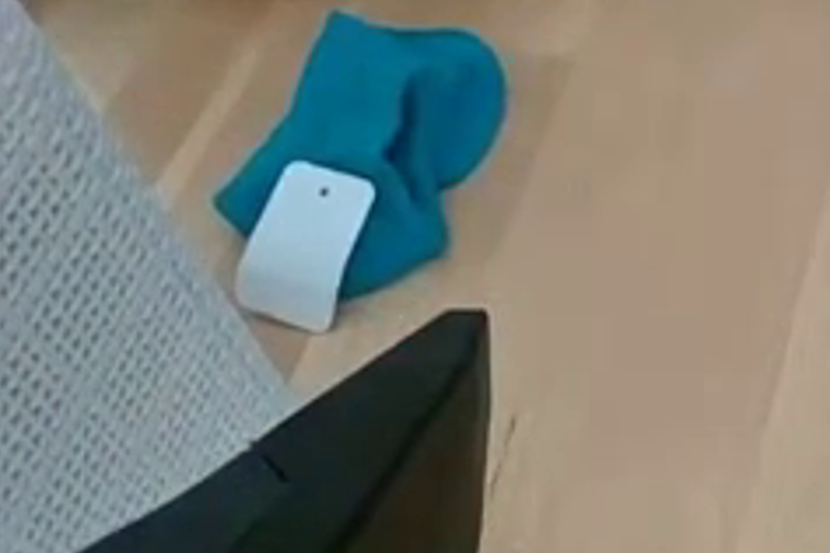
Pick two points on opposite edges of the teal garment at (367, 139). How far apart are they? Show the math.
Actual size ≈ 5.8 cm
Edges: (296, 95), (444, 188)
Size in pixels = √((444 - 296)² + (188 - 95)²) = 175 px
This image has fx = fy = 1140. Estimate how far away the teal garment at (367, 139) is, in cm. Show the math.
Distance from the camera = focal length · actual size / size in pixels = 1140 · 5.8 / 175 = 37.8 cm
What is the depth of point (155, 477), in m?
0.25
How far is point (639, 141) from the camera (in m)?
0.35
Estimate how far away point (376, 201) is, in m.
0.34
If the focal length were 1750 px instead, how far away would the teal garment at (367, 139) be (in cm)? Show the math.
Distance from the camera = focal length · actual size / size in pixels = 1750 · 5.8 / 175 = 58.0 cm
